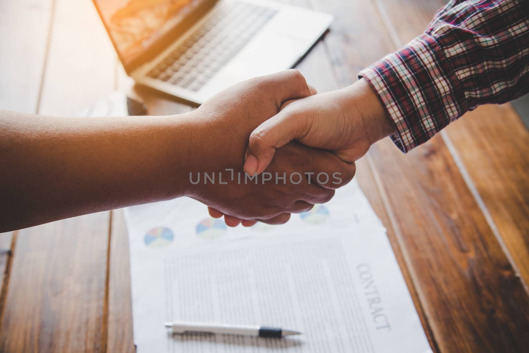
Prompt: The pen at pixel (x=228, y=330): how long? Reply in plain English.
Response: I'd say 13.8 cm.

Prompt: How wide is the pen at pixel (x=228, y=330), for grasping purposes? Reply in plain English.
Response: It measures about 1.0 cm.

